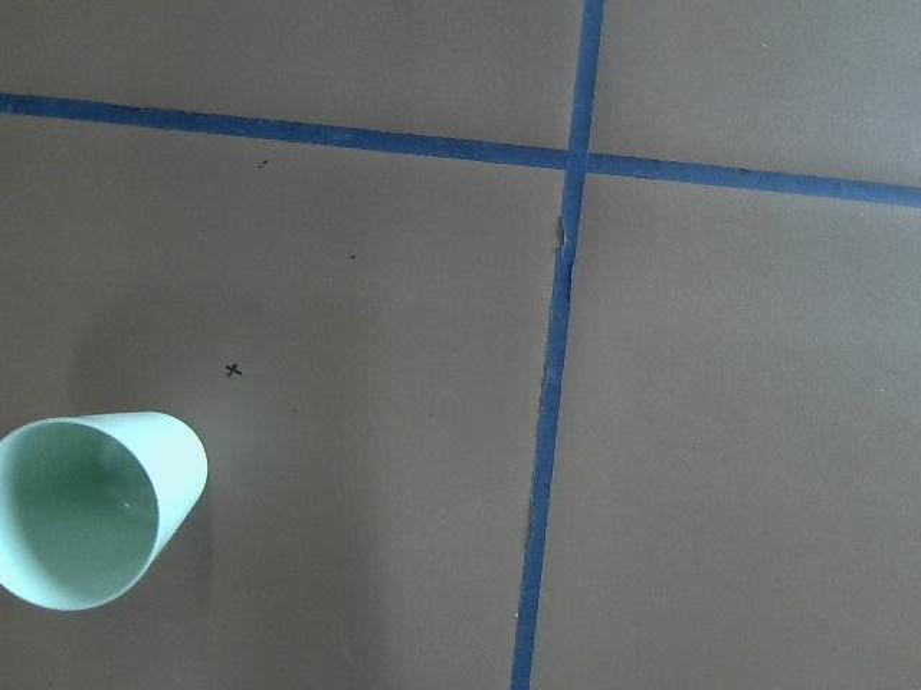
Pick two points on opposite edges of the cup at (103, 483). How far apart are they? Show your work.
True span ≈ 7.5 cm
Edge pixels: (103, 414), (103, 603)
Apparent span = 603 - 414 = 189 px
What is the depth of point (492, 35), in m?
0.336
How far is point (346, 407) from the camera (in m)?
0.346
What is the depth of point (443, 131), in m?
0.339
